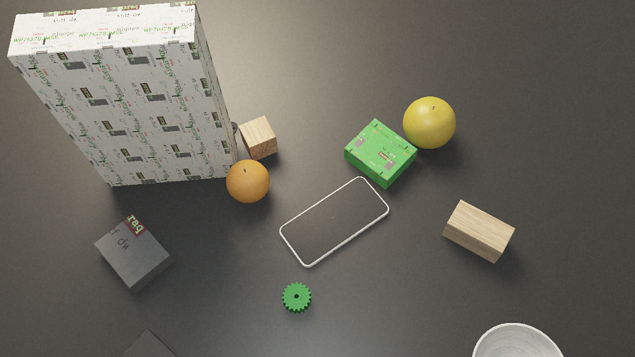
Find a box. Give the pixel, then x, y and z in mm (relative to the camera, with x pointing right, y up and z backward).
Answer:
(380,153), at (95, 38, -854)

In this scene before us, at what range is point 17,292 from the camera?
798mm

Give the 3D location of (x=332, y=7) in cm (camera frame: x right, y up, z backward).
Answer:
(2.7, 31.3, -103.2)

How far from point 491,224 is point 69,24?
585 mm

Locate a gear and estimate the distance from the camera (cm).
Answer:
[299,302], 76.4 cm

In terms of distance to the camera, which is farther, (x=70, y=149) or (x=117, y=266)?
(x=70, y=149)

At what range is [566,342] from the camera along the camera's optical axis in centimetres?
74.9

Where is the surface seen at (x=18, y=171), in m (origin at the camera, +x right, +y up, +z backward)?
(-0.471, 0.011, -0.889)

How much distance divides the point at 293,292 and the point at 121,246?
253 millimetres

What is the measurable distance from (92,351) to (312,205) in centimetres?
36.3

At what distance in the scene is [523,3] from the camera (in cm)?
102.6

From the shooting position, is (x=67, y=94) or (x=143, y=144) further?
(x=143, y=144)

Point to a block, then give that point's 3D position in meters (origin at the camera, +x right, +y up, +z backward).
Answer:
(259, 138), at (-0.089, 0.061, -0.854)

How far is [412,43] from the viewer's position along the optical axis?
38.92 inches

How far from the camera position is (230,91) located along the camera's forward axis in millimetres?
951

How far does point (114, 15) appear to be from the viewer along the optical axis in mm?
620

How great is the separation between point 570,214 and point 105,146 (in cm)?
67.3

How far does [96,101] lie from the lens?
679 millimetres

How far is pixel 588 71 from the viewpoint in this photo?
0.951 metres

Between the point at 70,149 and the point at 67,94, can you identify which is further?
the point at 70,149
